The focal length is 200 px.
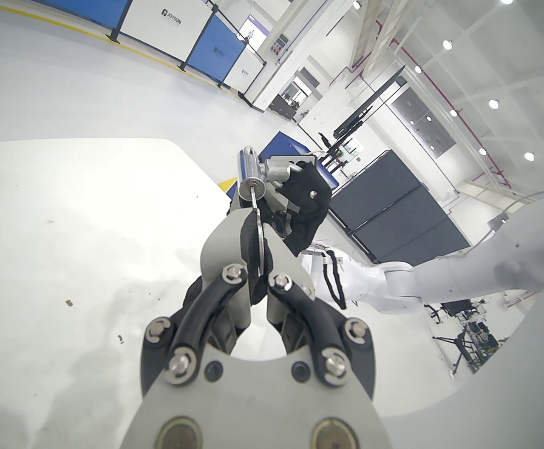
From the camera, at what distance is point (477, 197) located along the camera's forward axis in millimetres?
4934

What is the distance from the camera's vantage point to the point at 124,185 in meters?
0.436

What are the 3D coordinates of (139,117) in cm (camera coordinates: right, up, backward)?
(-110.6, 101.0, -181.0)

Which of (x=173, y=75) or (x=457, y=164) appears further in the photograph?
(x=457, y=164)

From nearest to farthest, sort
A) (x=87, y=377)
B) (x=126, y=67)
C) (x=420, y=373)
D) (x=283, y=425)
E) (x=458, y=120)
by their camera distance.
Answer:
(x=283, y=425) < (x=87, y=377) < (x=126, y=67) < (x=420, y=373) < (x=458, y=120)

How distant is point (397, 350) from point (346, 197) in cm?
252.4

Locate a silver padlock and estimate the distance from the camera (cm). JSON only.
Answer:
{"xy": [252, 175], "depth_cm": 15.9}

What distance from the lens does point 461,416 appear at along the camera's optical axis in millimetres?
195

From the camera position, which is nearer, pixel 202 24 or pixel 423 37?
pixel 202 24

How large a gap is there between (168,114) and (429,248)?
4583 mm

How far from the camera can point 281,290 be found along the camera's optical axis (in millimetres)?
85

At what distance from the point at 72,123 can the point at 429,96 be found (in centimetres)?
701.4

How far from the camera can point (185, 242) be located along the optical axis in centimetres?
45.3

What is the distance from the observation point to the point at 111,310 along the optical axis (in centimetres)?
27.9

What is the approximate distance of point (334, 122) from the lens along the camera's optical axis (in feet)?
19.270

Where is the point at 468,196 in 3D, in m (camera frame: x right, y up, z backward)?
(5.671, 0.856, -5.184)

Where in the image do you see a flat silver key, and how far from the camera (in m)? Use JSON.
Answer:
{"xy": [260, 237], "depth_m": 0.121}

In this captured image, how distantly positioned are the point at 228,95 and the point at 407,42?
176.33 inches

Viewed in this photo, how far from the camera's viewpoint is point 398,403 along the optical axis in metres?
1.933
